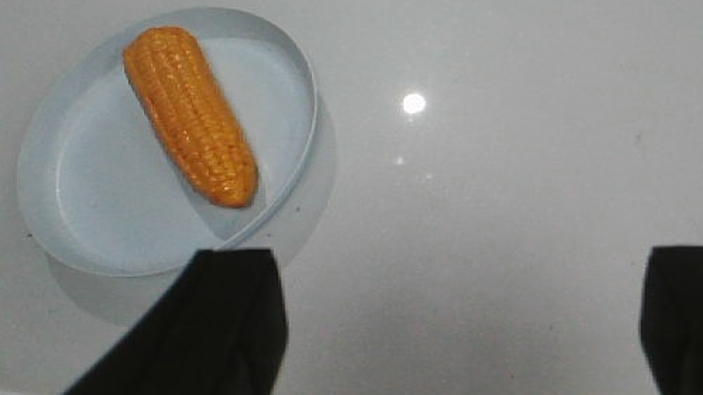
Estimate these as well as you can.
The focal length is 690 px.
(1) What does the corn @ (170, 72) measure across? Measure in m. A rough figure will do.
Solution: around 0.04 m
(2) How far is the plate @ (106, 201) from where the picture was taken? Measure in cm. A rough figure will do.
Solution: around 42 cm
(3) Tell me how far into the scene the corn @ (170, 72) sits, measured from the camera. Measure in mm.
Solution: around 408 mm
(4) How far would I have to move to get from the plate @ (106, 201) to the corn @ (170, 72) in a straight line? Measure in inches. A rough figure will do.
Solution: around 3 in
